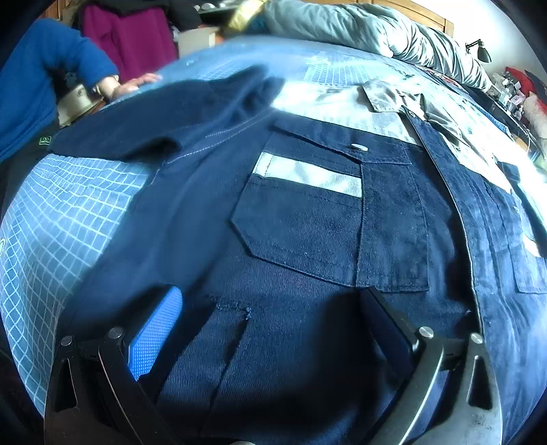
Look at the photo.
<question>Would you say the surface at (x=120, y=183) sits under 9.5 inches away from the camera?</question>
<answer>yep</answer>
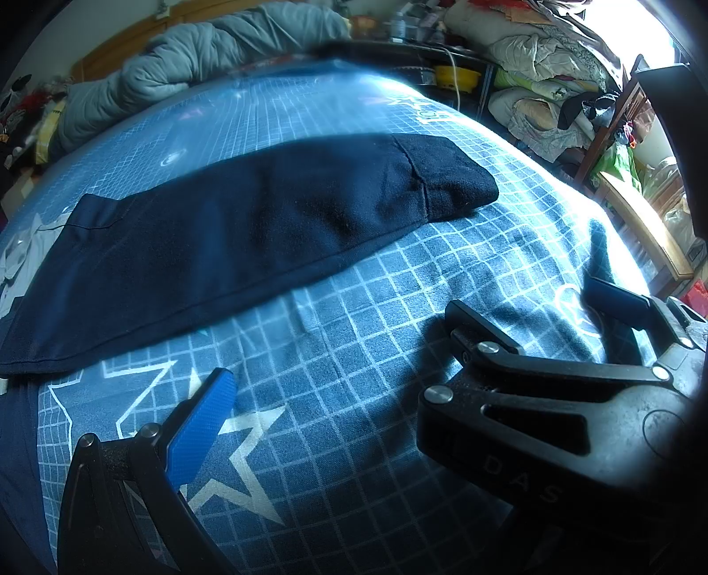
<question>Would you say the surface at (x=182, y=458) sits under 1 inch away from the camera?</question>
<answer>nope</answer>
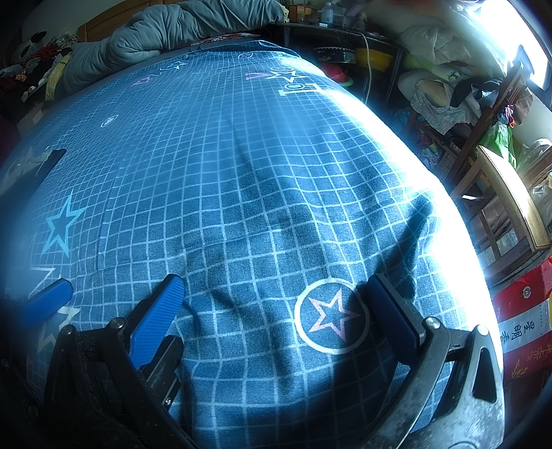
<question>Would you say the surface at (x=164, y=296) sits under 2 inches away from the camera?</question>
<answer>nope</answer>
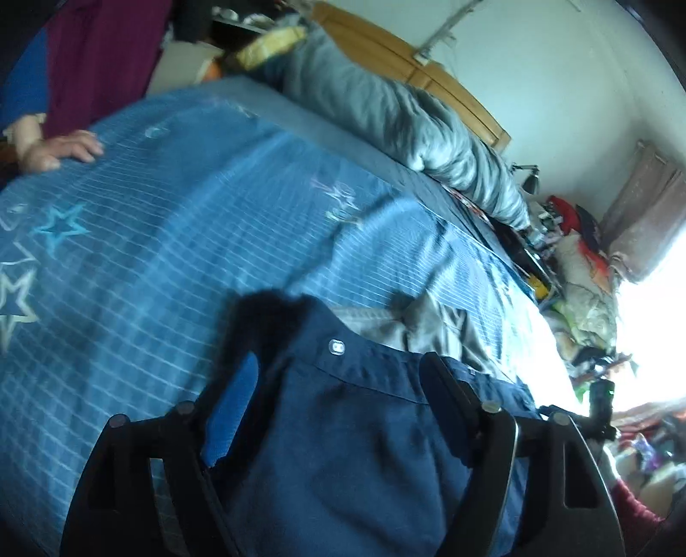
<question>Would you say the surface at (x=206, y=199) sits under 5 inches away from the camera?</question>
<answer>nope</answer>
